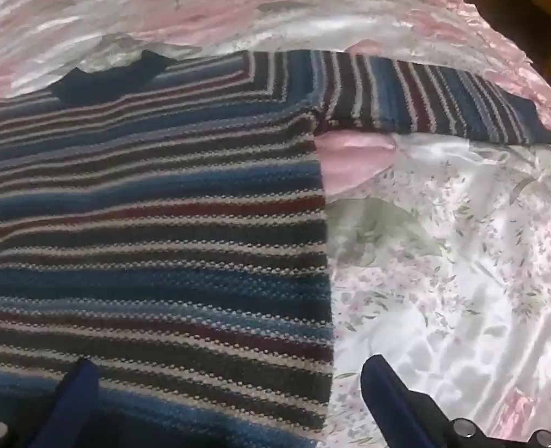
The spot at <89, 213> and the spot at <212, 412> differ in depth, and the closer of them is the spot at <212, 412>.
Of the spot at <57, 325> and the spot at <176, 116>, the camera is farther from the spot at <176, 116>.
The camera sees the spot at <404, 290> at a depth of 241 millimetres.
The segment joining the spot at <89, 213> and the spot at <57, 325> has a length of 113 millimetres.
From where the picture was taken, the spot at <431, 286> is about 243 millimetres away.
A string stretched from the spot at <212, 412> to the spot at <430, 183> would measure 271 millimetres.
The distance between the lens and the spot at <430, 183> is 296 millimetres.
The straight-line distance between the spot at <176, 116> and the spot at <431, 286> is 310 millimetres.
